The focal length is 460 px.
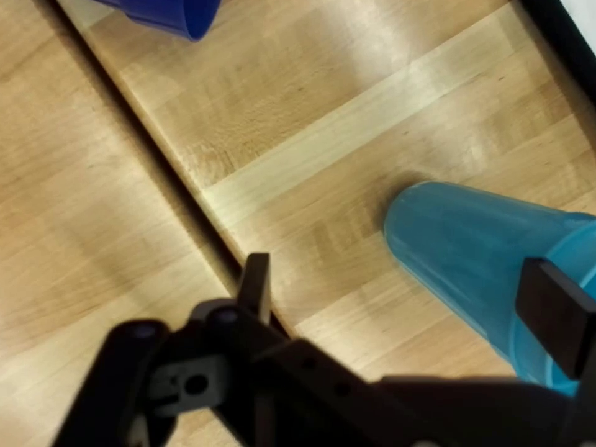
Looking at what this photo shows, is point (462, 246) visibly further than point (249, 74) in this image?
No

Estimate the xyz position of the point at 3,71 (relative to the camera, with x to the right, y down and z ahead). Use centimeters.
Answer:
(-15.7, -8.2, 24.9)

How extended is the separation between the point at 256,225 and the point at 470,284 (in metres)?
0.135

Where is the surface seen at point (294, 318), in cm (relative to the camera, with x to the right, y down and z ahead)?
(-0.2, 6.1, 29.3)

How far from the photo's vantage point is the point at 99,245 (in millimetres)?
273

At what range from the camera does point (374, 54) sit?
0.260 m

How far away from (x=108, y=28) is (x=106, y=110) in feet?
0.140

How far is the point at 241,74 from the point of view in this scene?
257 mm

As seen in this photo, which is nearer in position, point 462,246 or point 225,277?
point 462,246

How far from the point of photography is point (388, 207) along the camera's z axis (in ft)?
0.916

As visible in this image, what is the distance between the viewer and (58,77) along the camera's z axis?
25.1 cm

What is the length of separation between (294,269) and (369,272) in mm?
48

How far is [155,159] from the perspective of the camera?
0.886ft

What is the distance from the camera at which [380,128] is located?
26.9 cm

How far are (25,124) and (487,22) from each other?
10.50 inches

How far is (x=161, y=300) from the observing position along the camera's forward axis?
28.3cm

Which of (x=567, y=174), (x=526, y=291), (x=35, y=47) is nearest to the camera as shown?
(x=526, y=291)

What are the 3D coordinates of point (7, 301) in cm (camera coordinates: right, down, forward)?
(-17.3, 4.6, 27.7)

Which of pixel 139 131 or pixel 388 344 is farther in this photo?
pixel 388 344

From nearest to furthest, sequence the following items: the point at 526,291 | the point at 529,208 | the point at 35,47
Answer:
the point at 526,291
the point at 529,208
the point at 35,47

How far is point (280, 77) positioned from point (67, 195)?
0.458 feet

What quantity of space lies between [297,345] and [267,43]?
0.669 feet

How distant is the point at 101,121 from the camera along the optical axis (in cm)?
25.8
